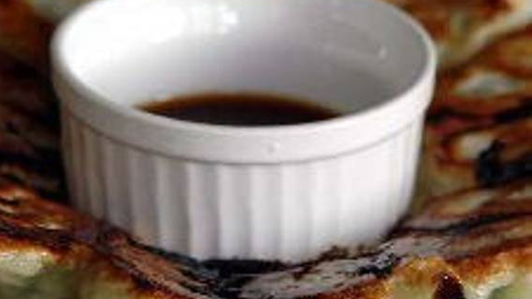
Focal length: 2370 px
the depth at the white ramekin (cm)?
43.7 cm
how far between the white ramekin at (243, 161) and the ceramic cup rim at (240, 136)
Measure in cm.
0.6 cm
Tell me how far into the scene the ceramic cup rim at (240, 136) sits, measured from the camera. Measure in cm.
43.4 cm
